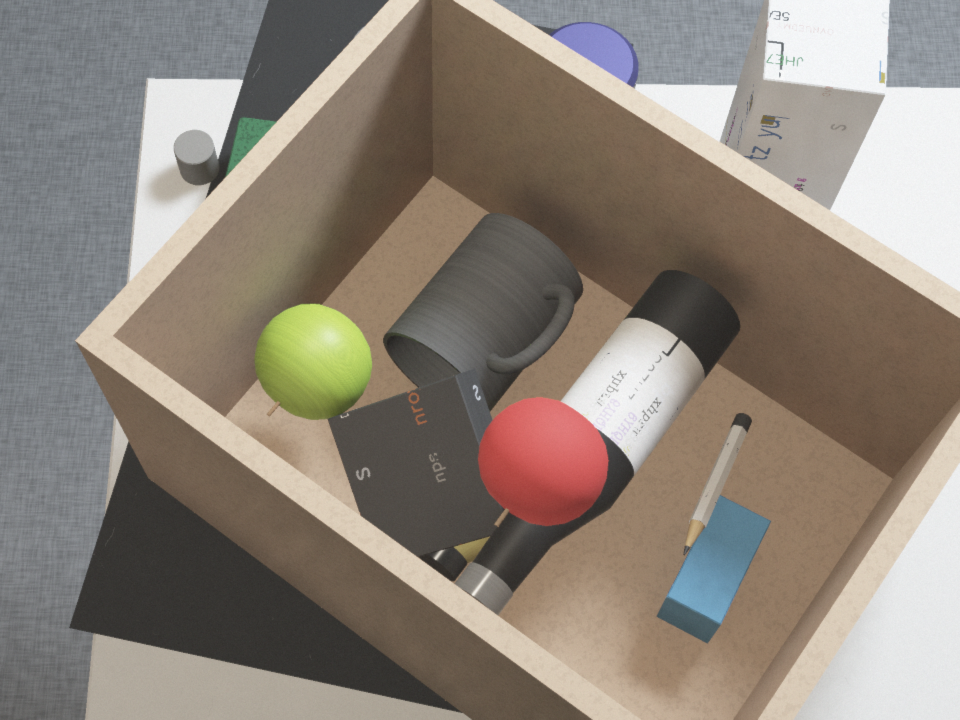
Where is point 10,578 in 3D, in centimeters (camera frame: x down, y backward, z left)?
(24.6, -176.7, 52.9)

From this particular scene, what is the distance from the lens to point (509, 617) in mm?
975

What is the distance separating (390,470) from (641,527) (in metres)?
0.18

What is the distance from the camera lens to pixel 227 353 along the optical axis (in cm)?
96.0

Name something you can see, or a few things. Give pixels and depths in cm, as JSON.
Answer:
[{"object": "box", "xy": [810, 91], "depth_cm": 91.9}, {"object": "bottle", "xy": [622, 412], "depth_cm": 88.7}]

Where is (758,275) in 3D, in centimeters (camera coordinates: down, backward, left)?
(-5.0, -92.0, -16.3)

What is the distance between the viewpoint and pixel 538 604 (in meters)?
0.98

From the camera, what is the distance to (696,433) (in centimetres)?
102.6

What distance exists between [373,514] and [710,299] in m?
0.24

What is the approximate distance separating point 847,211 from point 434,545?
15.63 inches

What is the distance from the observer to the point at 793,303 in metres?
0.92

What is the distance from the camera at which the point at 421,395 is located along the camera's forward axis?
909mm

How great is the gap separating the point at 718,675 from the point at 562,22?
1285 mm

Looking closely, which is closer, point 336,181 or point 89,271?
point 336,181

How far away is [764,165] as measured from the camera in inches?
39.39

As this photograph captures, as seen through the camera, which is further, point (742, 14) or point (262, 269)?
point (742, 14)

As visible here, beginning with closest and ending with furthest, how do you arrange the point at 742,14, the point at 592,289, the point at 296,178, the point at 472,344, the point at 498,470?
the point at 498,470 → the point at 296,178 → the point at 472,344 → the point at 592,289 → the point at 742,14

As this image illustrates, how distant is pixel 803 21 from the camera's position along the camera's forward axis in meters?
0.93
